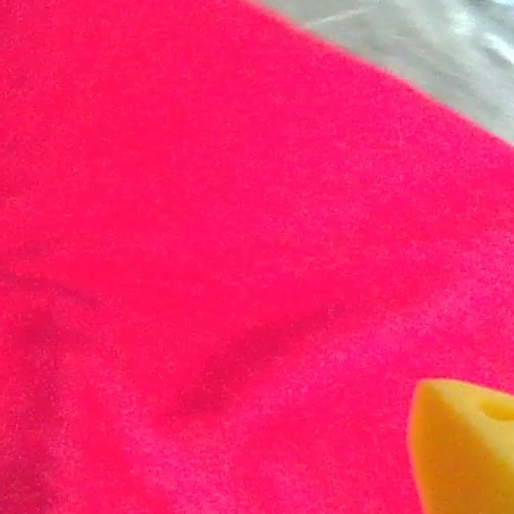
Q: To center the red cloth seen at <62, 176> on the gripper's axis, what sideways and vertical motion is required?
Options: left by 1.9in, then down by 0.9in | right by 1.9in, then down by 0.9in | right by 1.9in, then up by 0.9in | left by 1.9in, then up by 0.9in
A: left by 1.9in, then down by 0.9in
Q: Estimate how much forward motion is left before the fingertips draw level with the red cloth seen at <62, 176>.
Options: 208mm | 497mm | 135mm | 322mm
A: 135mm
